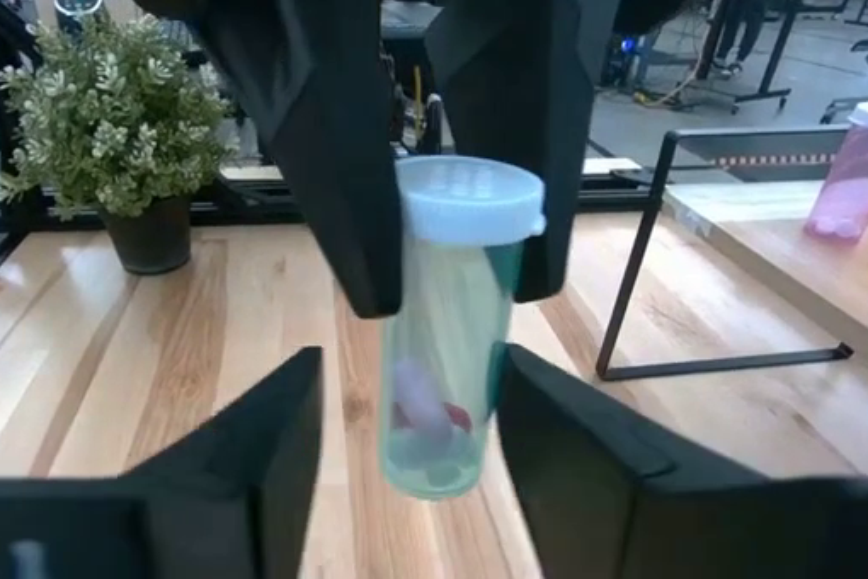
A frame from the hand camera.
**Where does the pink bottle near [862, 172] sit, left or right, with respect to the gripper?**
right

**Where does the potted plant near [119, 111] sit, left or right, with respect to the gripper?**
left

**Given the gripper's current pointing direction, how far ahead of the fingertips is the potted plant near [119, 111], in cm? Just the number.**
32.6

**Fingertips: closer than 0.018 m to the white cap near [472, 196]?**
No

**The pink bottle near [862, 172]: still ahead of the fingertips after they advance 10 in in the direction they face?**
No

